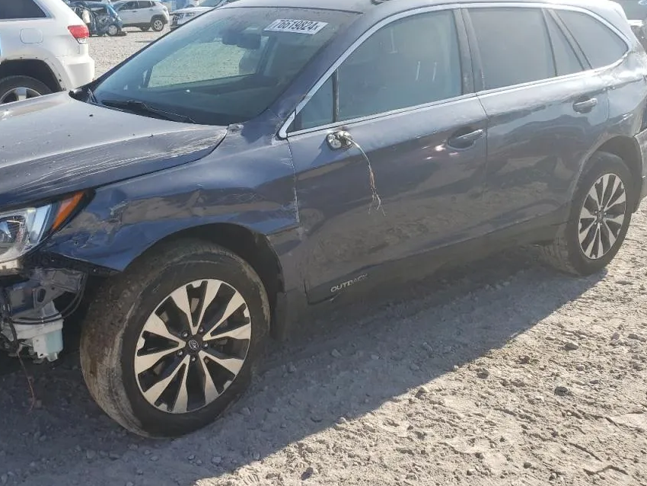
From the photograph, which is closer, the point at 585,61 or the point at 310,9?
the point at 310,9

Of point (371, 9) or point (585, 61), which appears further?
point (585, 61)

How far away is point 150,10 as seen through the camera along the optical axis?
35501 mm

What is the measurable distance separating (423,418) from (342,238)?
0.85 m

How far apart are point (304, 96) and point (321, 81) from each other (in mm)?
127

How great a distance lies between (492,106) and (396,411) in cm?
168

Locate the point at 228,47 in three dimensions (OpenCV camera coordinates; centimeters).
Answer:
(-50, -104, 429)

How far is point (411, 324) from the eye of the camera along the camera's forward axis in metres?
4.46

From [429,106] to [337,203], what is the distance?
82 centimetres

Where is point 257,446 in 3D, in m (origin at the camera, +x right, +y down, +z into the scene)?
(-0.27, 0.82, 3.31)

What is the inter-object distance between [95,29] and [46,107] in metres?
27.6

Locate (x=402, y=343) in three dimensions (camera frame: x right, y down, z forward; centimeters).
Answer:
(40, 51, 423)

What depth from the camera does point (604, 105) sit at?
192 inches

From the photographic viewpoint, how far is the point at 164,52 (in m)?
4.44

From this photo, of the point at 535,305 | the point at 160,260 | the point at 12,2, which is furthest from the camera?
the point at 12,2

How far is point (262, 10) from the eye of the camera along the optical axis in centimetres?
434

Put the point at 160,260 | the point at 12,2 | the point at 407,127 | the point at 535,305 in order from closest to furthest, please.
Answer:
the point at 160,260 < the point at 407,127 < the point at 535,305 < the point at 12,2

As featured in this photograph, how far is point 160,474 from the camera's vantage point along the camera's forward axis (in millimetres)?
3101

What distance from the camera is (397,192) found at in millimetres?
3812

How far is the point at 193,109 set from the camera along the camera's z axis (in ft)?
12.1

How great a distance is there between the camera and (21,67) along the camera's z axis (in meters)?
8.32

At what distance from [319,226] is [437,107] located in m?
0.98
